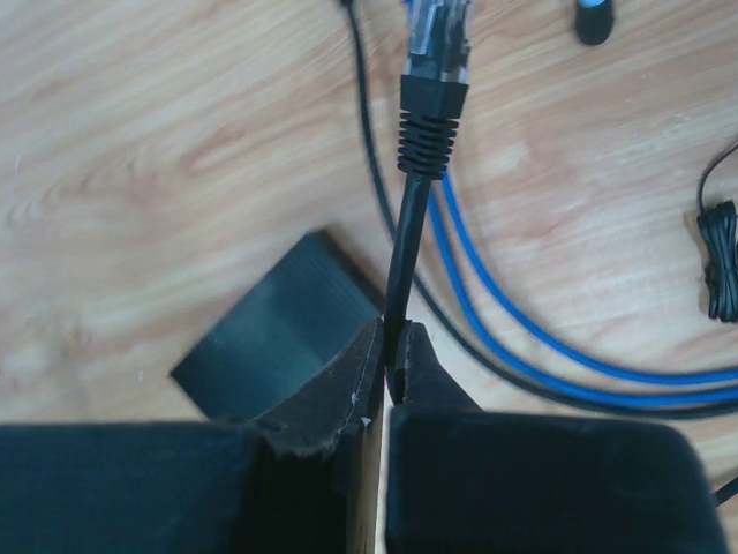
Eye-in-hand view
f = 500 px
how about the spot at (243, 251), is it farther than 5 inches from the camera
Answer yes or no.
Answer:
yes
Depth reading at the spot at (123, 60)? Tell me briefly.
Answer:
Roughly 13.0 inches from the viewpoint.
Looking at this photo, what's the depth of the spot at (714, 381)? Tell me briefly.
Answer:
Looks like 10.2 inches.
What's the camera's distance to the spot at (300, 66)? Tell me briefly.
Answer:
About 11.7 inches from the camera.
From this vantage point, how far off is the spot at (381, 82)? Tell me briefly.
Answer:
It's roughly 11.3 inches from the lens.
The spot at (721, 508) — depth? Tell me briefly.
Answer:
Roughly 10.7 inches from the viewpoint.
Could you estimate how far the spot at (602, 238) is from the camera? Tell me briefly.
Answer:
It's about 10.5 inches away.
